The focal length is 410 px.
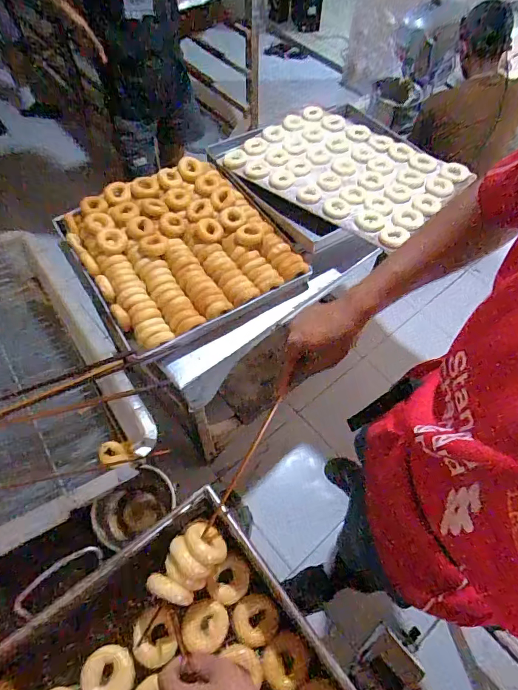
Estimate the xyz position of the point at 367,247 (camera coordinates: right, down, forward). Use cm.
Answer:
(28.3, -25.3, 107.0)

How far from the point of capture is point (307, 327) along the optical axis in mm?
1343

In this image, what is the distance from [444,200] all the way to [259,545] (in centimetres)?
120.0

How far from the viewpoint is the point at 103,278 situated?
0.984 metres

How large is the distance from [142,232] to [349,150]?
2.085 feet

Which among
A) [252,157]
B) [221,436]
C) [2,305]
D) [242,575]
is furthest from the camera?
[221,436]

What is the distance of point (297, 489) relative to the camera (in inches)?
59.00

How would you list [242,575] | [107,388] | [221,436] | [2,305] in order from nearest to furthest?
[242,575]
[107,388]
[2,305]
[221,436]

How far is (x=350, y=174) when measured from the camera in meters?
1.120

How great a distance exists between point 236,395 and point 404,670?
2.915ft

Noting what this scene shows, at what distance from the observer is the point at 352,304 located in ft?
4.215

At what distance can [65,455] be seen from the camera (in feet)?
2.655

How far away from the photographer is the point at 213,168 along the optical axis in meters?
1.160

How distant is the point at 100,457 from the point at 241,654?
0.400 m

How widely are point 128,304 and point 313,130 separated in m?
0.785

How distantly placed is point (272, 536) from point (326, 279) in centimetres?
90.9

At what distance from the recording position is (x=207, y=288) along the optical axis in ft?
3.177

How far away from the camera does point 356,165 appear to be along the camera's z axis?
1.140 m

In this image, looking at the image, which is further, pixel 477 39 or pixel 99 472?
pixel 477 39

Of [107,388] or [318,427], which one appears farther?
[318,427]

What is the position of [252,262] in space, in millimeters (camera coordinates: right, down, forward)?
(-16, -202, 1013)

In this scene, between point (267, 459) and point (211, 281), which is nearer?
point (211, 281)

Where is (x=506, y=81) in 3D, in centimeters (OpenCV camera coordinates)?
(102.1, -108.6, 169.7)
